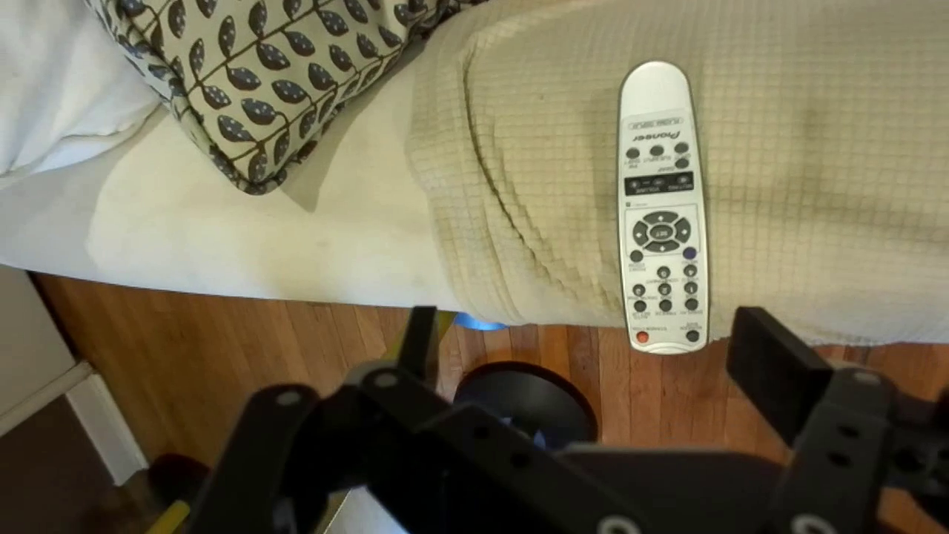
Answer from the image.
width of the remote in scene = 1.7 inches
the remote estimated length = 6.5 inches
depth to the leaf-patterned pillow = 12.1 inches
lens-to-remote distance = 11.7 inches
